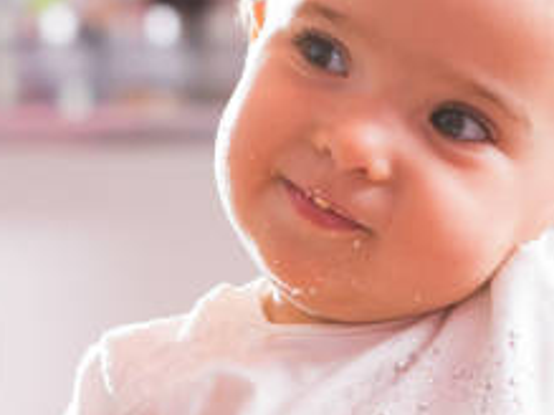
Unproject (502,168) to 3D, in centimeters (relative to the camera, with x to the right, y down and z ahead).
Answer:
(8, -1, 72)

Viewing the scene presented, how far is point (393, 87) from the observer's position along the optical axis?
71 cm

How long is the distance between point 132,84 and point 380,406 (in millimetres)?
1827

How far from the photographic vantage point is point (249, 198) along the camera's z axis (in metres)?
0.73

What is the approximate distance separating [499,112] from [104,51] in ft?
6.14

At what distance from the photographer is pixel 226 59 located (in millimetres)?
2568

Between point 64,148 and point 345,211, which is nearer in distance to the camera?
point 345,211

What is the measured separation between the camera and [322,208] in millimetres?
714

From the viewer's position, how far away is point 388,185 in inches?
27.8

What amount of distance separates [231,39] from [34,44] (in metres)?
0.25

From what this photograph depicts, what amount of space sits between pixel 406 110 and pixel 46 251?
6.50 ft

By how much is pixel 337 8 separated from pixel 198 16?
189cm

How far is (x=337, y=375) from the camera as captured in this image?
755 mm

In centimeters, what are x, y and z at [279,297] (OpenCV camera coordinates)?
(0, 4, 80)

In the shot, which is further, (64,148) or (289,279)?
(64,148)

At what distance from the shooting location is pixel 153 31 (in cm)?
254

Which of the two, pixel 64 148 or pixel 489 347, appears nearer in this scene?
pixel 489 347

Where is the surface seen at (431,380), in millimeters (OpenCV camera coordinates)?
(58, 66, 752)

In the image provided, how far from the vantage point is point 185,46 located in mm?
2582

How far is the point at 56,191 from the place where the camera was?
8.75ft

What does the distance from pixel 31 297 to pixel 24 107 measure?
0.92 ft
